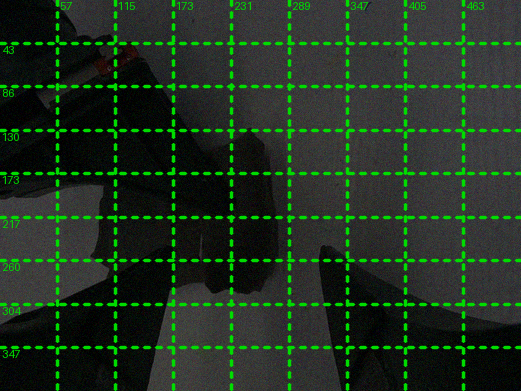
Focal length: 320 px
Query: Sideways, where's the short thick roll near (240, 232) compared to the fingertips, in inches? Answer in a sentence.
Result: Measured sideways from the fingers, the position of the short thick roll near (240, 232) is 0.2 inches to the left.
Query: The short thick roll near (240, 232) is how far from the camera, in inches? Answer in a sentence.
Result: In this image, the depth of the short thick roll near (240, 232) is roughly 6.9 inches.
